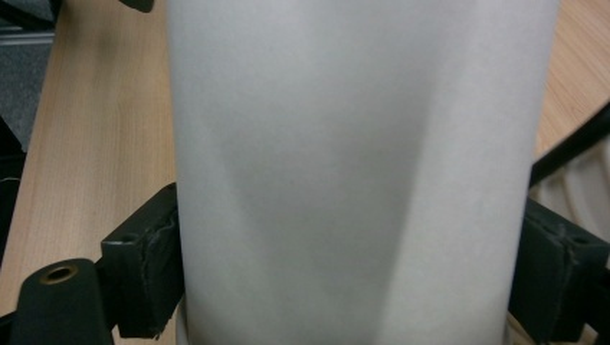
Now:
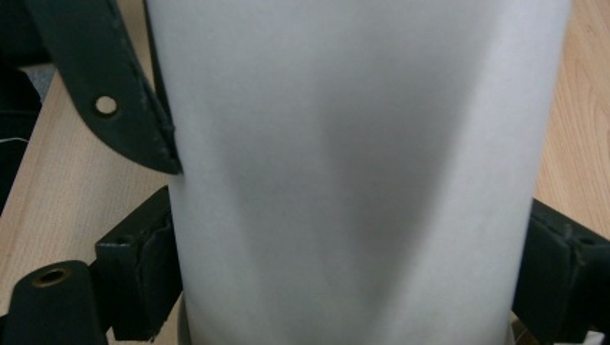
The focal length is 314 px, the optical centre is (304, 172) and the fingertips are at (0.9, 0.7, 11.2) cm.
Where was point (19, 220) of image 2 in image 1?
[29, 216]
